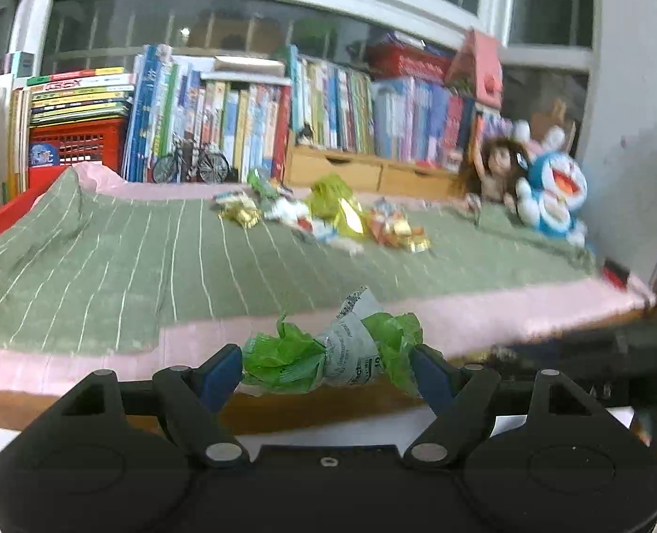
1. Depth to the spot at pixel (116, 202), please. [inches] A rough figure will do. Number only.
19
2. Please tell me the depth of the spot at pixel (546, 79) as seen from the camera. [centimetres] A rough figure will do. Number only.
84
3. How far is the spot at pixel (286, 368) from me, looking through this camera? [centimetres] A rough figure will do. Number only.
15
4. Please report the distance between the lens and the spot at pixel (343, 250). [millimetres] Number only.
446
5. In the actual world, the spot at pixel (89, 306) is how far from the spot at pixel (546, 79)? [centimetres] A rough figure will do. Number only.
123
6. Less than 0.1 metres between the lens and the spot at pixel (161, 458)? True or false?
true
